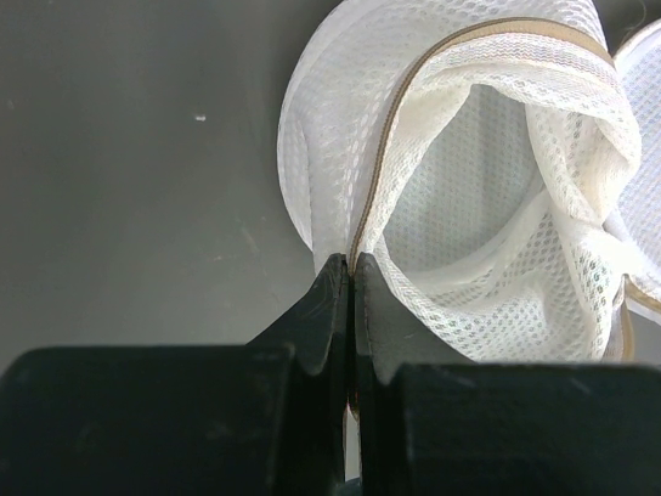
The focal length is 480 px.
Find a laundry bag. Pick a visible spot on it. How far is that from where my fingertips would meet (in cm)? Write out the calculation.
Where the fingertips would meet: at (351, 266), depth ≈ 14.9 cm
Laundry bag: at (459, 134), depth ≈ 22.7 cm
Ahead = object depth - fingertip depth = 22.7 - 14.9 = 7.8 cm
Right of the fingertips ≈ 5.2 cm
Down from the fingertips ≈ -5.3 cm
Total distance = √(ahead² + right² + down²) = √(7.8² + 5.2² + (-5.3)²) = 10.8 cm
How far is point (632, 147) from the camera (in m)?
0.166
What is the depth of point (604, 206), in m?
0.180
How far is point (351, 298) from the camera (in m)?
0.107
